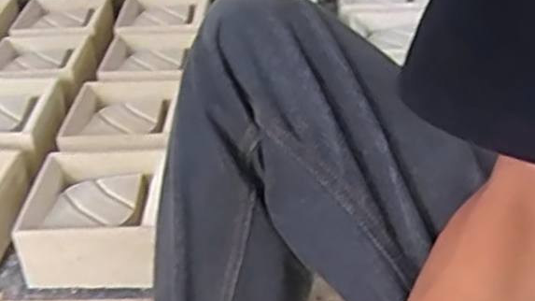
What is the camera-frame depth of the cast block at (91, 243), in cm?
103.4
